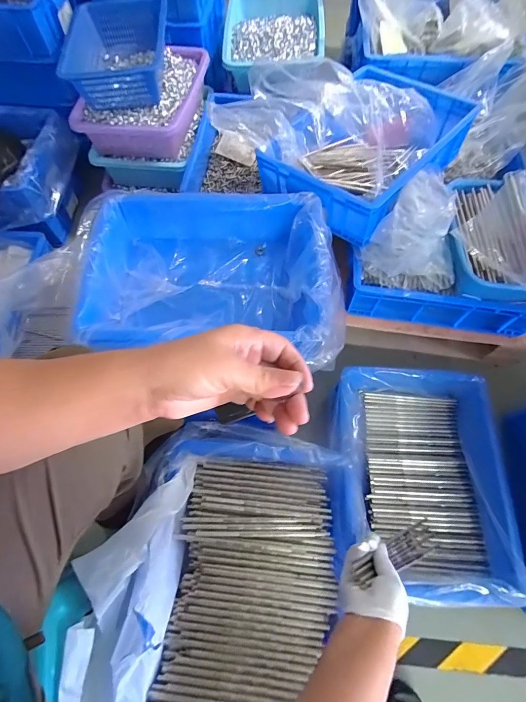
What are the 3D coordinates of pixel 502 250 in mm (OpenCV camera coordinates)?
(471, -197, 662)

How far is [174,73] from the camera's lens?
838 mm

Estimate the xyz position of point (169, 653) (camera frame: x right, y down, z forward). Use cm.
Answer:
(-13.5, 43.9, 48.9)

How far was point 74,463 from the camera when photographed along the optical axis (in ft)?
1.189

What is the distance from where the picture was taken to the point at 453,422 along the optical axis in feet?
2.592

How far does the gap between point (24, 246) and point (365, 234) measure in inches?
34.90

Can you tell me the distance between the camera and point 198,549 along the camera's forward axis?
0.542 m

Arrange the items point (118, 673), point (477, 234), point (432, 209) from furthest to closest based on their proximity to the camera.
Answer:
point (477, 234), point (432, 209), point (118, 673)

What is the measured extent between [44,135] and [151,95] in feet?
1.173

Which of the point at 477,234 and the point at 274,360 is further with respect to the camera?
the point at 477,234

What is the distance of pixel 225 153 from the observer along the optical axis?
3.095 feet

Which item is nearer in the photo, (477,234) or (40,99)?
(477,234)

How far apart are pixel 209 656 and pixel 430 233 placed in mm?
769

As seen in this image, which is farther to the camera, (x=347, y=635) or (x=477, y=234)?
(x=477, y=234)

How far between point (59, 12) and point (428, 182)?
1010 mm

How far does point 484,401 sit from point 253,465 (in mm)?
531

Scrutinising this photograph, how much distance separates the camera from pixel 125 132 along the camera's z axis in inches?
31.98

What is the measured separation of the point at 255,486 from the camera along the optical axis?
1.866ft

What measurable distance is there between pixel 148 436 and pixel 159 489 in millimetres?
87

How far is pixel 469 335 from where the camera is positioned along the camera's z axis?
0.765 metres

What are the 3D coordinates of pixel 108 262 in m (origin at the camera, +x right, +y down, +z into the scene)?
(-0.286, -0.164, 0.624)

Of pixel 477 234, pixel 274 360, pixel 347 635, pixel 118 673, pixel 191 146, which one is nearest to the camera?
pixel 274 360

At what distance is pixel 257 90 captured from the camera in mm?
802
